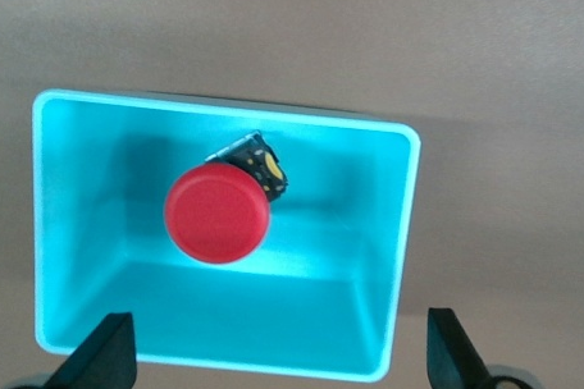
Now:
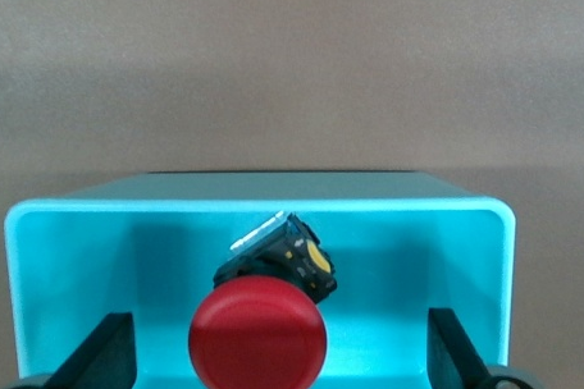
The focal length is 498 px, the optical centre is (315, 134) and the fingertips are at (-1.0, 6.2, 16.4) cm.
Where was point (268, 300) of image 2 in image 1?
[227, 181]
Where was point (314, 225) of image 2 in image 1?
[274, 147]
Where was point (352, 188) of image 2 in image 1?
[305, 114]
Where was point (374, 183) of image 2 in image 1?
[325, 114]
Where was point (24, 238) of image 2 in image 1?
[46, 122]
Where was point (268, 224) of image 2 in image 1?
[237, 142]
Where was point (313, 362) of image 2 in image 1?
[257, 232]
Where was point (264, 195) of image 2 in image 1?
[237, 106]
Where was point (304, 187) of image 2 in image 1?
[269, 106]
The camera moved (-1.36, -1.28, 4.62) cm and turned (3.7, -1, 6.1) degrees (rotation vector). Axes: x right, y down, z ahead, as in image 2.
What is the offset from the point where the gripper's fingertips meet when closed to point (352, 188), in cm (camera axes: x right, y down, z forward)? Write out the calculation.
In image 1: (305, 114)
Lens distortion: small
Without the rotation = (305, 114) rotated by (-3.7, 1, -6.1) degrees = (313, 147)
Parallax in y = 147 - 188 = -41 px
Pixels from centre = 147 - 134 = 13 px
Depth = (focal length * move down - pixels from centre * move ahead) / parallax = (498 * (-1.28) - 13 * 4.62) / (-41) = (-637.44 - 60.06) / (-41) = -697.5 / (-41) = 17.0 cm
Right of the camera = (x - centre x) * depth / focal length = (352 - 315) * 17.0 / 498 = 1.3 cm
Down from the camera = (y - centre y) * depth / focal length = (188 - 134) * 17.0 / 498 = 1.8 cm
Offset = (right, down, depth) - fingertips = (1.3, 1.8, 17.0) - (-1.0, 6.2, 16.4) = (2.3, -4.4, 0.6) cm
Between the fingers? no
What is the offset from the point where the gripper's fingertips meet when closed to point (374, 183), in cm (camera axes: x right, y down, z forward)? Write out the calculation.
In image 1: (325, 114)
Lens distortion: small
Without the rotation = (325, 114) rotated by (-3.7, 1, -6.1) degrees = (333, 145)
Parallax in x = 333 - 374 = -41 px
Pixels from centre = 333 - 315 = 18 px
Depth = (focal length * move right - pixels from centre * move ahead) / parallax = (498 * (-1.36) - 18 * 4.62) / (-41) = (-677.28 - 83.16) / (-41) = -760.44 / (-41) = 18.5 cm
Right of the camera = (x - centre x) * depth / focal length = (374 - 315) * 18.5 / 498 = 2.2 cm
Down from the camera = (y - centre y) * depth / focal length = (183 - 134) * 18.5 / 498 = 1.8 cm
Offset = (right, down, depth) - fingertips = (2.2, 1.8, 18.5) - (-1.0, 6.2, 16.4) = (3.2, -4.4, 2.1) cm
Between the fingers? no
